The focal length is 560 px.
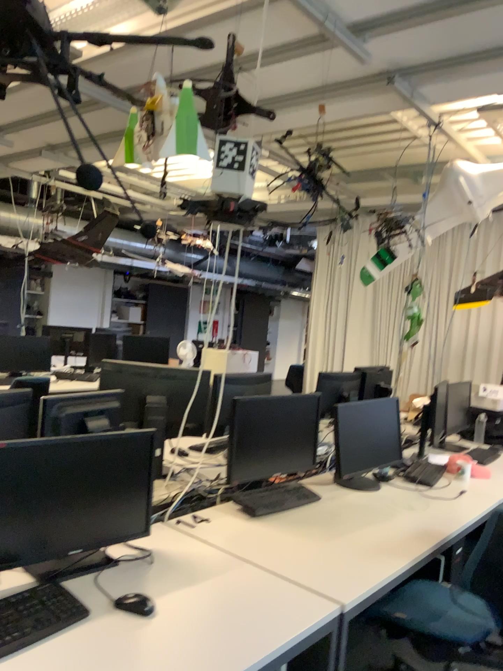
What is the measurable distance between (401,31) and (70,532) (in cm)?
237

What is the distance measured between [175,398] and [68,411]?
640 millimetres

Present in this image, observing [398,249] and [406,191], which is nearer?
[406,191]

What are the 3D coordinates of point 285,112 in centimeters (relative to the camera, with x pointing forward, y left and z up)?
(350, -21, 138)

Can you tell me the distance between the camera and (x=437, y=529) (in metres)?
2.31

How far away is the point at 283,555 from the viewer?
193cm

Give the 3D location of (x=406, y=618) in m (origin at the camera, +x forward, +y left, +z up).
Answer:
(2.16, -0.59, -1.10)

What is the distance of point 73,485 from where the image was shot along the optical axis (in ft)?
5.62

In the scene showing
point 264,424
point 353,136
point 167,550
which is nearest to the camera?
point 167,550

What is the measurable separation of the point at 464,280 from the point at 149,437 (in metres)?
3.07

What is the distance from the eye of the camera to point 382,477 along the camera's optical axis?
300 cm

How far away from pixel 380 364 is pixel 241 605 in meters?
3.08

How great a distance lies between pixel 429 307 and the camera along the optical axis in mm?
4703

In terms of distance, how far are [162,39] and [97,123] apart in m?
3.22

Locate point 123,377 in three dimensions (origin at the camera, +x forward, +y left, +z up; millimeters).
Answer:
(2711, 629, -213)

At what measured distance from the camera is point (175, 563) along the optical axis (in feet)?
5.85

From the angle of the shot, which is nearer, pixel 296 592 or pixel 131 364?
pixel 296 592

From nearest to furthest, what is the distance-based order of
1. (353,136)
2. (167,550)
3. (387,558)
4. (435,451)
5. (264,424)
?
1. (167,550)
2. (387,558)
3. (264,424)
4. (435,451)
5. (353,136)

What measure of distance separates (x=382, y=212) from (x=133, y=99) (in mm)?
1673

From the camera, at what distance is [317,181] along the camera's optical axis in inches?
94.1

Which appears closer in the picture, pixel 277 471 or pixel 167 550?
pixel 167 550

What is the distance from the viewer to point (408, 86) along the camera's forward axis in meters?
2.94

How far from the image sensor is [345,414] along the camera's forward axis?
281 cm
